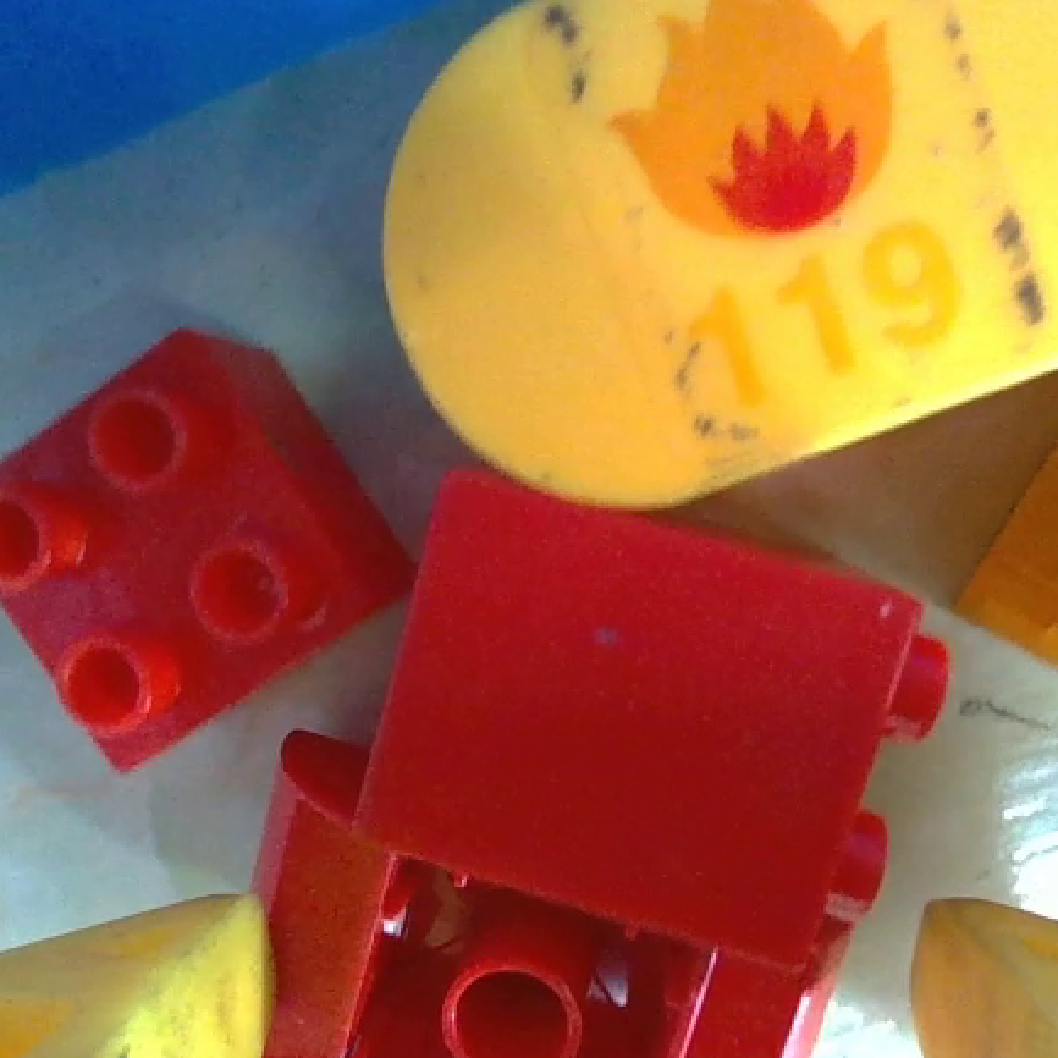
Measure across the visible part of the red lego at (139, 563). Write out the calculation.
True size ≈ 3.5 cm
Endpoints: (28, 639), (325, 438)
Apparent size = √((325 − 28)² + (639 − 438)²) = 359 px
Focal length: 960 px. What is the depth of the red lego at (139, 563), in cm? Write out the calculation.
Depth = focal length × true size ÷ apparent size = 960 × 3.5 ÷ 359 = 9.4 cm
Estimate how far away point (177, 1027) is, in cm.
7.5
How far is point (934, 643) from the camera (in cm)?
7.7
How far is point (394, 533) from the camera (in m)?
0.107
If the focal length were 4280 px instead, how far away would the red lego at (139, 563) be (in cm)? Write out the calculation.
Depth = focal length × true size ÷ apparent size = 4280 × 3.5 ÷ 359 = 41.7 cm
